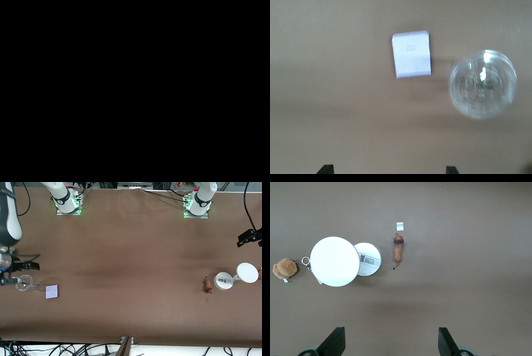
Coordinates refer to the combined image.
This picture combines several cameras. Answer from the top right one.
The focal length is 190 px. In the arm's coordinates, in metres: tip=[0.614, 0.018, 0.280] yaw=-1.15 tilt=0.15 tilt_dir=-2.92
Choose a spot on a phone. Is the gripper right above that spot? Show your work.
Phone: pixel (412, 55)
Where the gripper would land: (402, 95)
Error right in the picture ≈ 0.023 m
Error up in the picture ≈ 0.090 m
Picture right, in the arm's axes = (cos(yaw), sin(yaw)) = (cos(-1.15), sin(-1.15)) = (0.408, -0.913)
Picture up, in the arm's axes = (-sin(yaw), cos(yaw)) = (0.913, 0.408)
Move = error right × picture right + error up × picture up = 0.023 × (0.408, -0.913) + 0.090 × (0.913, 0.408) = (0.092, 0.016) m
Goal = tip + move = (0.614, 0.018) + (0.092, 0.016) = (0.706, 0.034) m
Length of the move = √(0.092² + 0.016²) = 0.093 m
Lined up (within 0.02 m)? 0.093 ≥ 0.02, so no
